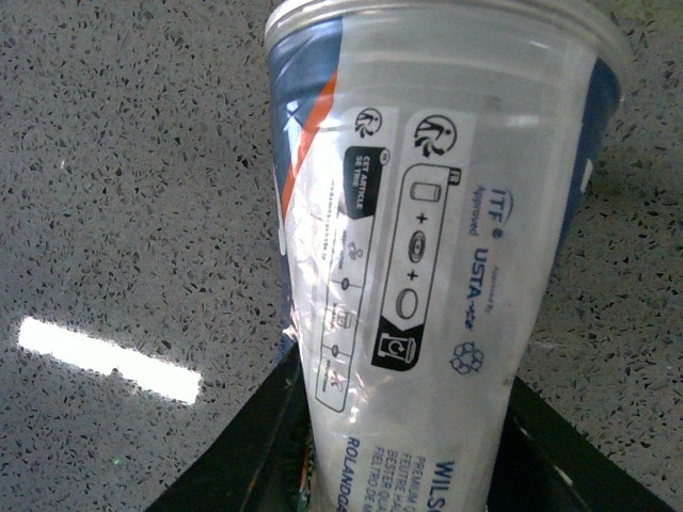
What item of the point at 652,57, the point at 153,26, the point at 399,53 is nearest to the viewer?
the point at 399,53

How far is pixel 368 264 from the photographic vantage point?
62 mm

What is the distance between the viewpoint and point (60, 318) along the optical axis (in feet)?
0.543

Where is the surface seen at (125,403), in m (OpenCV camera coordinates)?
(-0.084, 0.055, 0.164)

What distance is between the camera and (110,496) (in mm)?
170

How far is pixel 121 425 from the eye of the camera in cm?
16.5

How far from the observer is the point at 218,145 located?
14.6 centimetres

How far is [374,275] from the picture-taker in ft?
0.204

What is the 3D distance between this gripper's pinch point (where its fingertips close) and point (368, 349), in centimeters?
3.8

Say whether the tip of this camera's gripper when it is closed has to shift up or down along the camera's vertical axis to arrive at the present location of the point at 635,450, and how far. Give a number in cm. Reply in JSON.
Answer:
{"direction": "down", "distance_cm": 3.6}

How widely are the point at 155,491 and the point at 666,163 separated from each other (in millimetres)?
209

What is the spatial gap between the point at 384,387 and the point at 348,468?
14mm

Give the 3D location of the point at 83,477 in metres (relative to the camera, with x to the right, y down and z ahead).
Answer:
(-0.105, 0.088, 0.171)

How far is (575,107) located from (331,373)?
55 mm

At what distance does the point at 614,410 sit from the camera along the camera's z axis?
0.129m

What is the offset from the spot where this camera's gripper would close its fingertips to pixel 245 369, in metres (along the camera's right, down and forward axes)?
(-0.042, 0.016, 0.051)

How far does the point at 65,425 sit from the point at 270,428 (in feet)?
0.492

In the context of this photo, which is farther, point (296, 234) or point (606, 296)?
point (606, 296)

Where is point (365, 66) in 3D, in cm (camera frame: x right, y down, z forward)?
(0.3, -2.8, 6.2)

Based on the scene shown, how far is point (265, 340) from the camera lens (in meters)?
0.149

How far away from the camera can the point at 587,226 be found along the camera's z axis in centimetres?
12.6

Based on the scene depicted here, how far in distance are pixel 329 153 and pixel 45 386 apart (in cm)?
17.3

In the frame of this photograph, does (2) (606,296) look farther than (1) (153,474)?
No

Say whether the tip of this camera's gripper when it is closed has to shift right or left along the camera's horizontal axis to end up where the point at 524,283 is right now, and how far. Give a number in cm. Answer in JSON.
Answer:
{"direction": "right", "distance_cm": 2.0}

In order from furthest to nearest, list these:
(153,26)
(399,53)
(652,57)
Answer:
(153,26) > (652,57) > (399,53)

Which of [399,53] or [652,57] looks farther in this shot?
[652,57]
